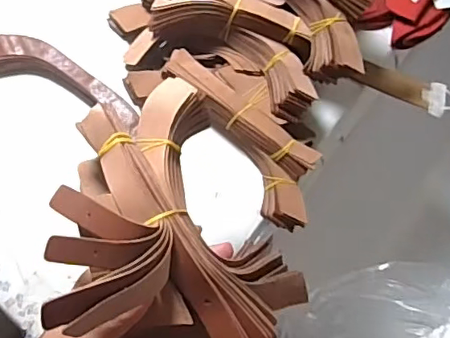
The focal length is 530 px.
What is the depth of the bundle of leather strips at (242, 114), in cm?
58.3
